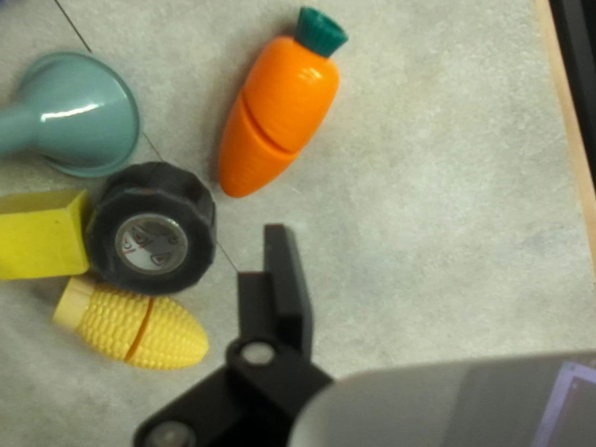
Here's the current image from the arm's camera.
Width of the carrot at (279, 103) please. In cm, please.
3.3 cm

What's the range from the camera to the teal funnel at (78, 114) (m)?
0.221 m

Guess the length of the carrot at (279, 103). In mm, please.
80 mm

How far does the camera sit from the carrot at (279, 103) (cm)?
21.4 cm

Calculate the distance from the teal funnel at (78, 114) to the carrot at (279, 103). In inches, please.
3.0 in

